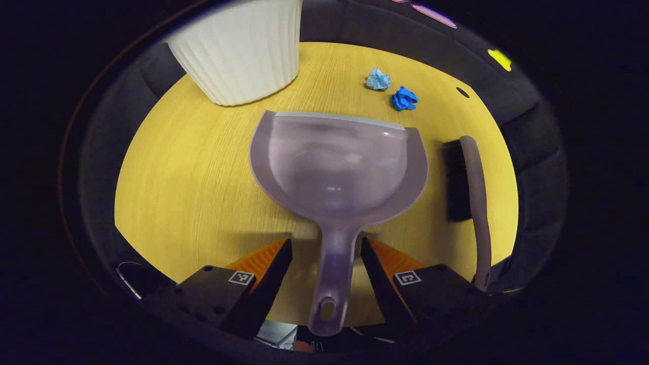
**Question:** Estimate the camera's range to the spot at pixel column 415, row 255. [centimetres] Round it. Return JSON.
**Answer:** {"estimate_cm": 17}

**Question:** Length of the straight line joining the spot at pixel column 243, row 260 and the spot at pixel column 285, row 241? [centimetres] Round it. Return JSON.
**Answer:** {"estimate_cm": 4}

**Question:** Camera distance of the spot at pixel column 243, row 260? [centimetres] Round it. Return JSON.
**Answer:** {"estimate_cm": 10}

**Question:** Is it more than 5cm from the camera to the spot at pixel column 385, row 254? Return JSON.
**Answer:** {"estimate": true}

